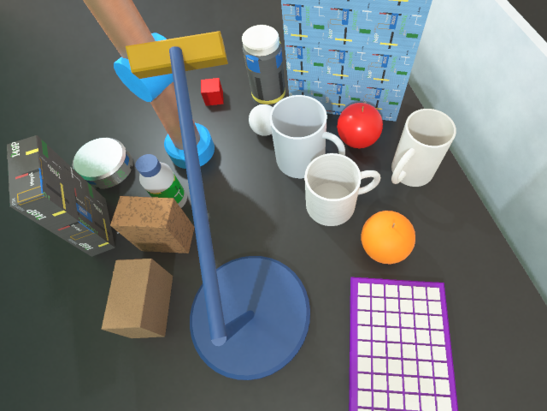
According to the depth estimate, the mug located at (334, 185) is 57.8 cm from the camera.
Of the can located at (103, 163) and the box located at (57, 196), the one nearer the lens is the box.
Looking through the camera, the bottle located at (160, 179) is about 52.3 cm away.
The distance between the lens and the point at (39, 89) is 75.0 cm.
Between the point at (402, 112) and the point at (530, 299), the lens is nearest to the point at (530, 299).
